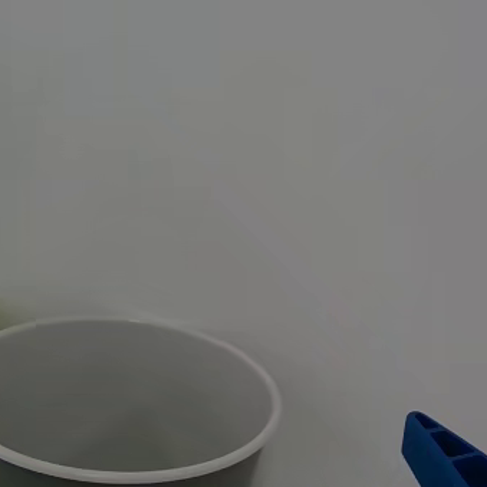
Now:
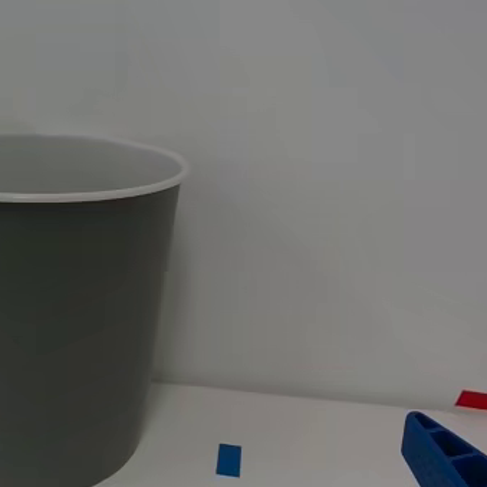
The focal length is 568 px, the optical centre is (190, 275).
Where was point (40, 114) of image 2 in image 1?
[123, 301]
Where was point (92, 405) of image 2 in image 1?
out of view
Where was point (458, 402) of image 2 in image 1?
out of view
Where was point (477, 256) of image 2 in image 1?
out of view
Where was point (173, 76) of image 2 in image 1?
[265, 278]
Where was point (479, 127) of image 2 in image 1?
out of view
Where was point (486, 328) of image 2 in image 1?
out of view
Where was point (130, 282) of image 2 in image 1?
out of view
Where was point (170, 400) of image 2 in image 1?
out of view
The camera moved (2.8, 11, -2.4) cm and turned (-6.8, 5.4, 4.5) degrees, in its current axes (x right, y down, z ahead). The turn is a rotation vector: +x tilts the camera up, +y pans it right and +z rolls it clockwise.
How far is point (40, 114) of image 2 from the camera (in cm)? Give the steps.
In image 1: (123, 301)
Lens distortion: small
Corrected for the turn = (123, 301) rotated by (6.8, -5.4, -4.5) degrees = (67, 241)
Shift in y = 241 - 114 = 127 px
Pixels from centre = 241 - 275 = -34 px
Depth = (focal length · move down - pixels from centre · move ahead) / shift = (568 · 11 - (-34) · (-2.4)) / 127 = (6248 - 81.6) / 127 = 6166.4 / 127 = 48.6 cm
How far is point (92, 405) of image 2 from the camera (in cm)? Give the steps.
In image 1: out of view, so can't triangulate
Estimated depth ≈ 39.1 cm
